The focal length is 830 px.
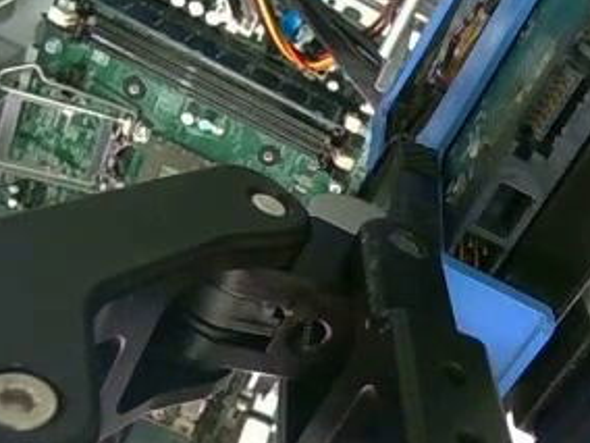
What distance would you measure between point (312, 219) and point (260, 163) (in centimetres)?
33.4

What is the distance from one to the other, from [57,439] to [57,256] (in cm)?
2.5

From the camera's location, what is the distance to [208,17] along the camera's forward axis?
0.409m

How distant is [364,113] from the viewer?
1.391 ft

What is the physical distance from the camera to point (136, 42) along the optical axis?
427 mm

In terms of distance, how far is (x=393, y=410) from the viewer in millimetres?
83

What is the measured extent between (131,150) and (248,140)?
63mm

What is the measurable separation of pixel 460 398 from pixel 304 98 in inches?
13.38

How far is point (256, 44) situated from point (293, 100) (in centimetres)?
3.2

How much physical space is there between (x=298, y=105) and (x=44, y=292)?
13.36 inches

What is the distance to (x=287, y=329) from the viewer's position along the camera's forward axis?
4.48 inches

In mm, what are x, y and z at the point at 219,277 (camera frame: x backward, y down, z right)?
(-107, 7, -9)

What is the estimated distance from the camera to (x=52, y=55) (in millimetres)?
444

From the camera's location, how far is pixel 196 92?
1.424ft

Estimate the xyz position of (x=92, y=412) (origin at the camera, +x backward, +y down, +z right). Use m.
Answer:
(-0.073, 0.016, -0.017)

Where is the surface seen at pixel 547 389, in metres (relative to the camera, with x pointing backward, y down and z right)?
(-0.129, 0.027, 0.041)

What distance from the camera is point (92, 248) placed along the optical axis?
0.092 m

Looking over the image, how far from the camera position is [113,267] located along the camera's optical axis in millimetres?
91
